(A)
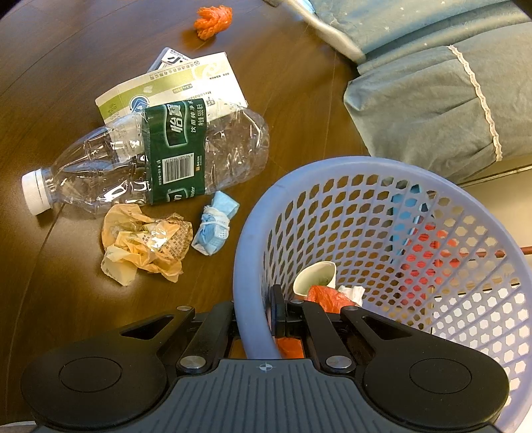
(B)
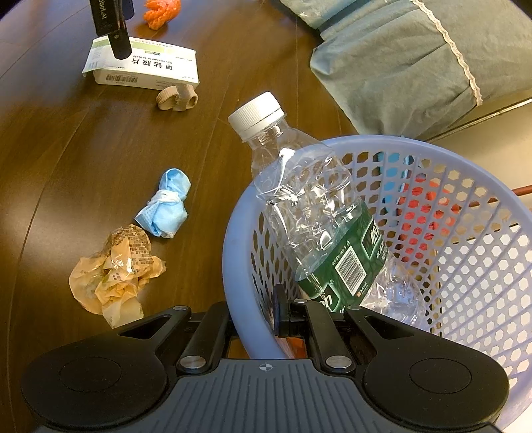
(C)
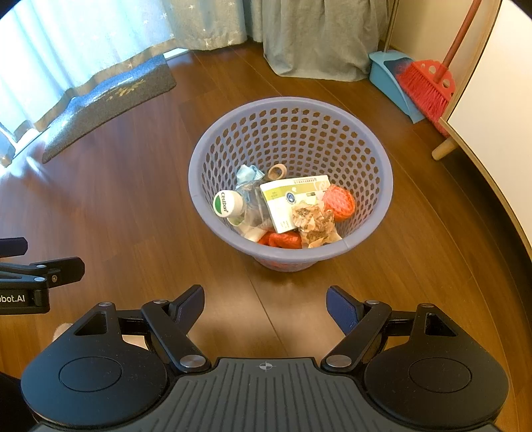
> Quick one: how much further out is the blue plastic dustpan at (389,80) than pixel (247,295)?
4.8 inches
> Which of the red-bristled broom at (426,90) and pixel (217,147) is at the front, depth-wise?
pixel (217,147)
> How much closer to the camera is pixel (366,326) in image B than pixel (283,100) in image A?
12.0 inches
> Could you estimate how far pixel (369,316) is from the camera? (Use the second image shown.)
3.2 inches
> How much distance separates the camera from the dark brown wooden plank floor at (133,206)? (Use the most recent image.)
19.9 inches
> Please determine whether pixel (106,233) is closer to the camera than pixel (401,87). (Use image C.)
yes
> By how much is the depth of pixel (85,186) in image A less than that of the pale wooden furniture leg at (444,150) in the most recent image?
11.2 inches
